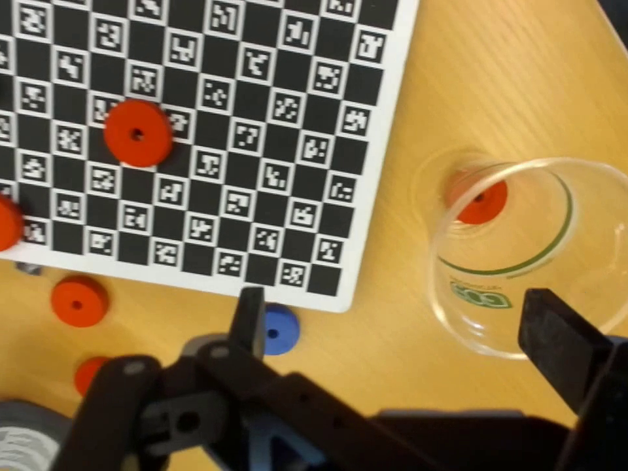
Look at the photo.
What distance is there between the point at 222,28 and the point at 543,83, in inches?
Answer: Around 7.3 inches
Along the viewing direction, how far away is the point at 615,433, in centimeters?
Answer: Around 8.3 centimeters
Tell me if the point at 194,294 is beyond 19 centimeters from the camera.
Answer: Yes
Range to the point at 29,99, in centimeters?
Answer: Around 26.5 centimeters
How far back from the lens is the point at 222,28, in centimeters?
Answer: Around 25.7 centimeters
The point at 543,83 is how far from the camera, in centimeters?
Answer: Around 28.2 centimeters
